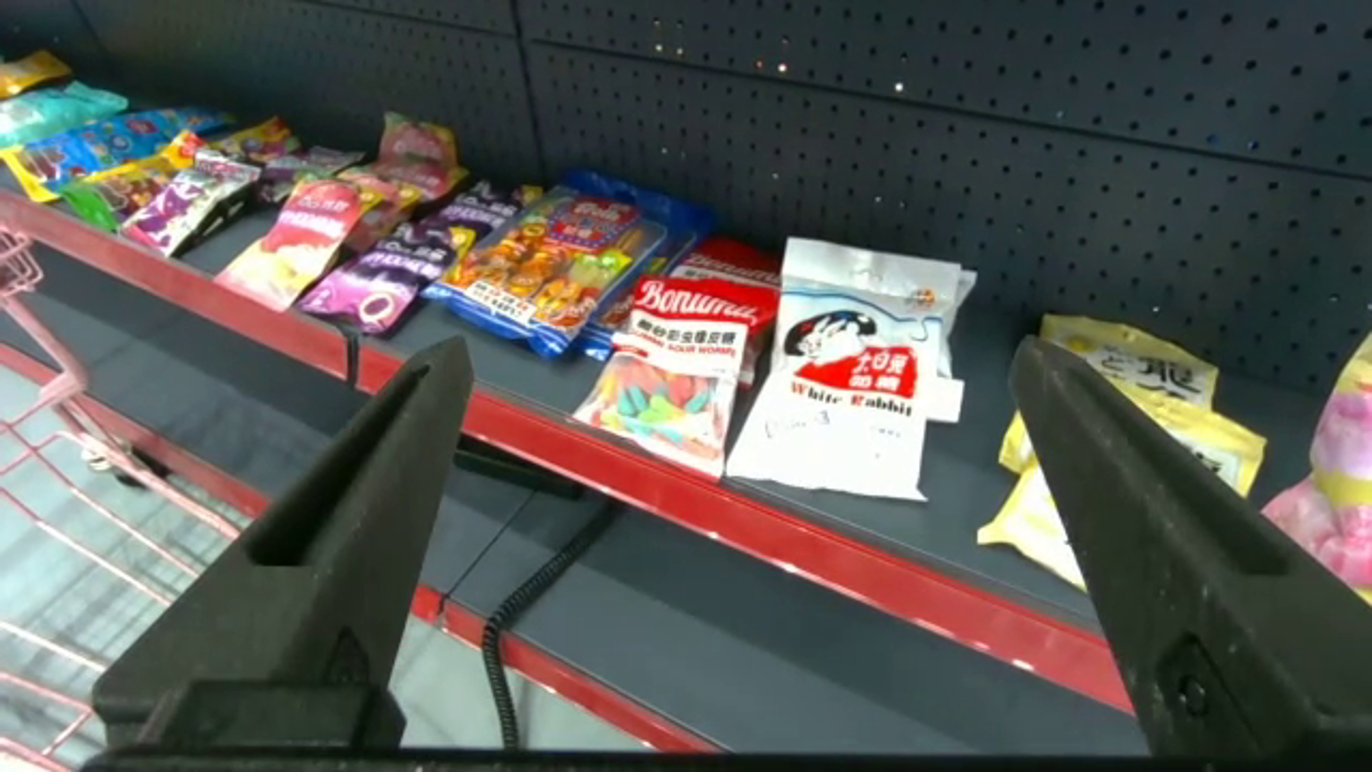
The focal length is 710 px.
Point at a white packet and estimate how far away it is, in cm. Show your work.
Position in the image: (830, 438)
Edges: (771, 352), (936, 391)
Span in the image = √((936 - 771)² + (391 - 352)²) = 170 px
Physical span ≈ 12.6 cm
Distance = focal length · physical span / span in the image = 710 · 12.6 / 170 = 52.6 cm
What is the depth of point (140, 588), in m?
1.031
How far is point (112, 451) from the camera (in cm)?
104.6
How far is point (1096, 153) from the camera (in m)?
0.538
